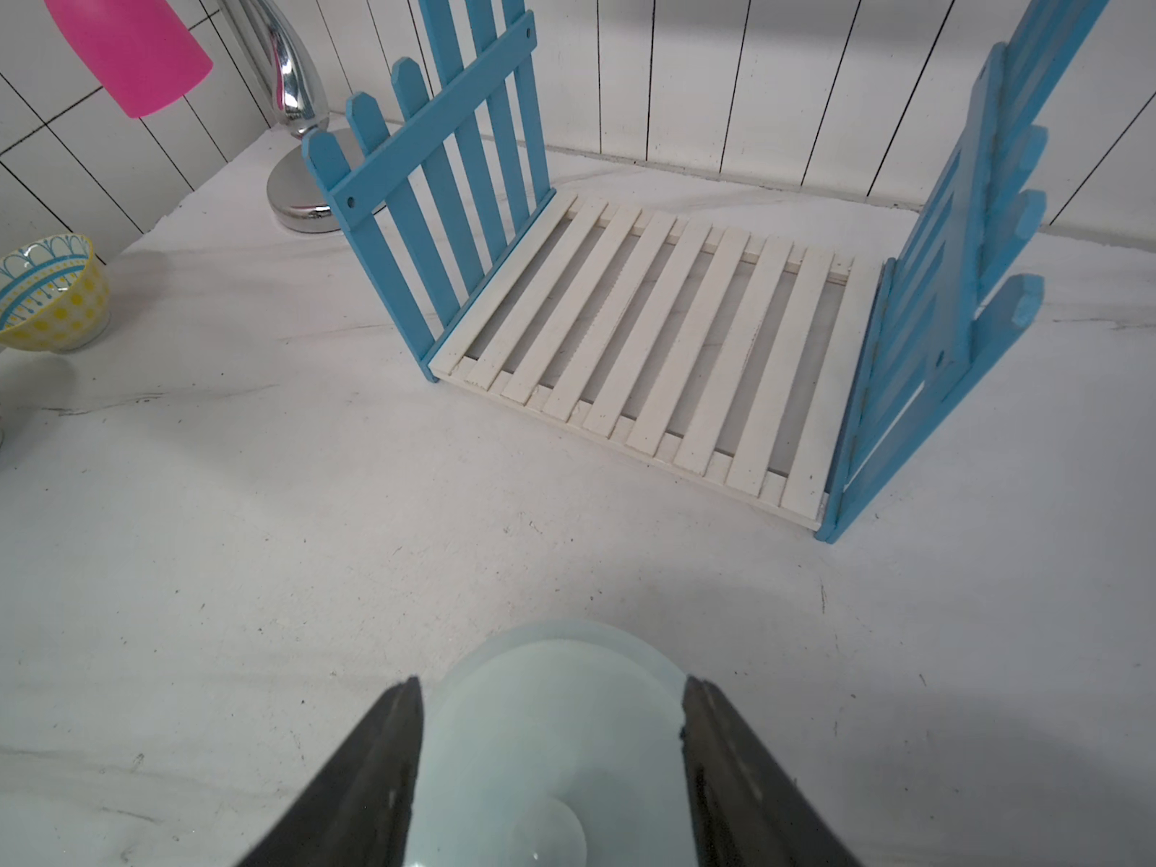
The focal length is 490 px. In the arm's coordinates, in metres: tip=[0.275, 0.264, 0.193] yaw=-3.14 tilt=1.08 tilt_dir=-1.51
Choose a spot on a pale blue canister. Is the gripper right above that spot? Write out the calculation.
Pale blue canister: at (553, 720)
Where the gripper would land: (577, 740)
Error right in the picture ≈ -0.007 m
Error up in the picture ≈ 0.005 m
Picture right, in the arm's axes = (cos(yaw), sin(yaw)) = (cos(-3.14), sin(-3.14)) = (-1.000, -0.002)
Picture up, in the arm's axes = (-sin(yaw), cos(yaw)) = (0.002, -1.000)
Move = error right × picture right + error up × picture up = -0.007 × (-1.000, -0.002) + 0.005 × (0.002, -1.000) = (0.007, -0.005) m
Target = tip + move = (0.275, 0.264) + (0.007, -0.005) = (0.282, 0.259) m
Length of the move = √(0.007² + (-0.005)²) = 0.009 m
Lined up (within 0.02 m)? 0.009 < 0.02, so yes
